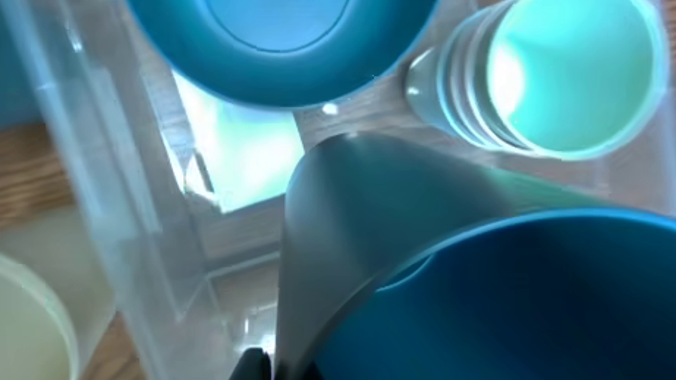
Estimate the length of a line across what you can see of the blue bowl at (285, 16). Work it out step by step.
True size: about 14.6 cm
Edge pixels: (140, 22), (427, 22)
Apparent size = 427 - 140 = 287 px
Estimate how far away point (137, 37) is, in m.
0.324
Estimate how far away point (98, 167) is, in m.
0.226
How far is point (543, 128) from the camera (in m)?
0.243
